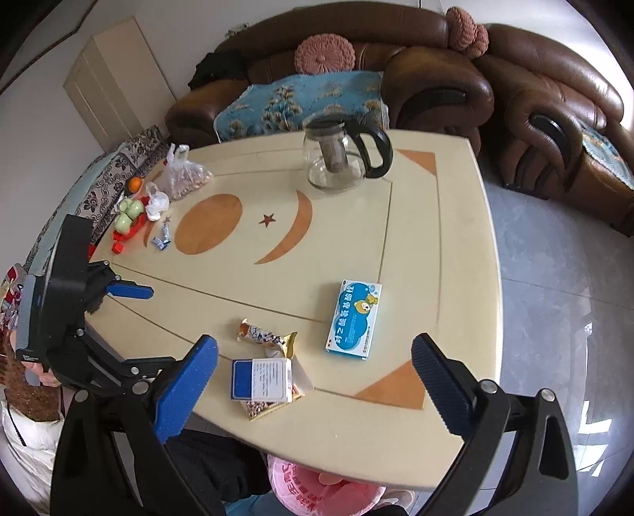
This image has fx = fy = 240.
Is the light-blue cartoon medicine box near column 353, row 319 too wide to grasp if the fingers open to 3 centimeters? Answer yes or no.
Yes.

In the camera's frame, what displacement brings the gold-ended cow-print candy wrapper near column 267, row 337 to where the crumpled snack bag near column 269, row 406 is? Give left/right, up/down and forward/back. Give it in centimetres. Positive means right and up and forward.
[0.5, -9.1, -4.4]

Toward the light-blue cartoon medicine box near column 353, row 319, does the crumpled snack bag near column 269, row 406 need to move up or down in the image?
up

